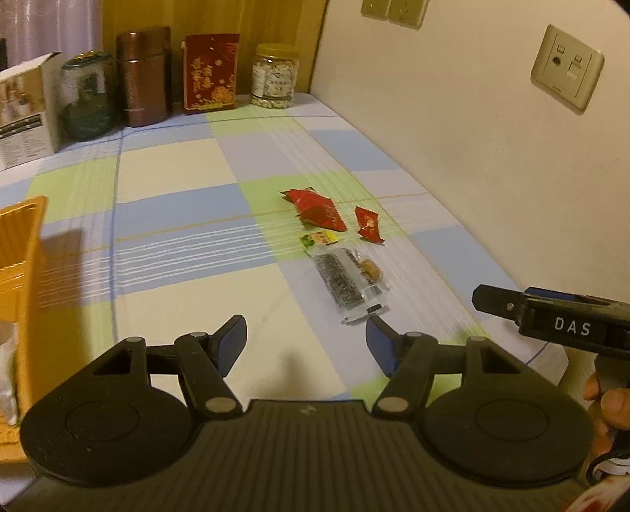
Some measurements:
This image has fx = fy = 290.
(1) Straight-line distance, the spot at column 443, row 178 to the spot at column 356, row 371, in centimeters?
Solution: Just about 34.7 cm.
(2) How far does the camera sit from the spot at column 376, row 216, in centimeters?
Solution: Estimated at 36.0 cm.
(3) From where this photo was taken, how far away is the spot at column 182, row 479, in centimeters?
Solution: About 3.6 cm.
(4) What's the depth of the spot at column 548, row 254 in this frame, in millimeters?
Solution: It's 292 mm away.
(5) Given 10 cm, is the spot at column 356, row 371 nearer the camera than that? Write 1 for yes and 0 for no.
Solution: 0
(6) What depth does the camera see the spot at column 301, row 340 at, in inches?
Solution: Approximately 9.7 in.
